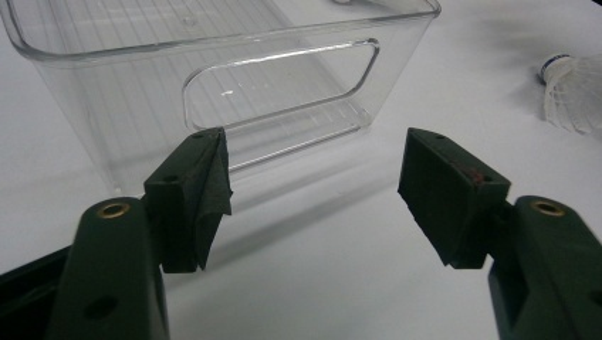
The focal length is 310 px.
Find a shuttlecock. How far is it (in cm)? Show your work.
Position in the image: (575, 91)
Opposite edges: (570, 55), (570, 131)
Span in the image = 131 - 55 = 76 px
Physical span: about 6.6 cm
Distance from the camera = focal length * physical span / span in the image = 310 * 6.6 / 76 = 26.9 cm
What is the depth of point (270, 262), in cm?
13.8
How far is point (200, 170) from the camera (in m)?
0.081
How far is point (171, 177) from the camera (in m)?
0.074
